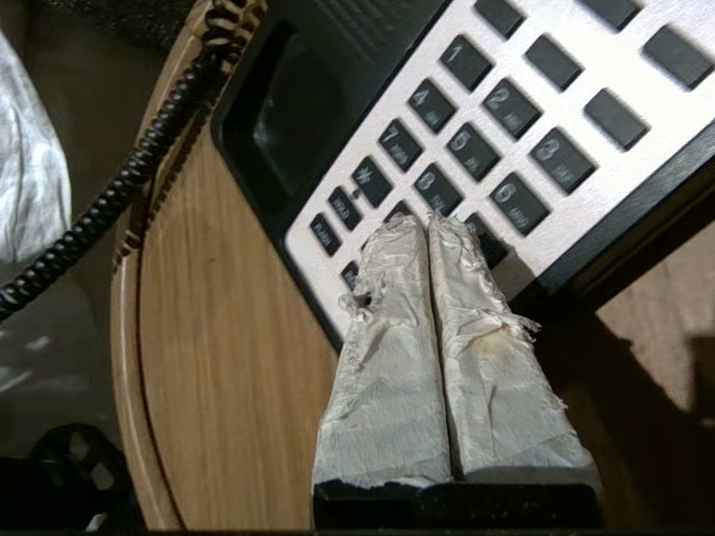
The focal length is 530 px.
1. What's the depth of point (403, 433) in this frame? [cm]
7.4
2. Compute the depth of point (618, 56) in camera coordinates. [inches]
4.8
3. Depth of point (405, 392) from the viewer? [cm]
8.0
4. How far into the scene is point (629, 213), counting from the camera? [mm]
121
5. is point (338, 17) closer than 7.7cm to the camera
No
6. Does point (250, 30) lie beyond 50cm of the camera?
No
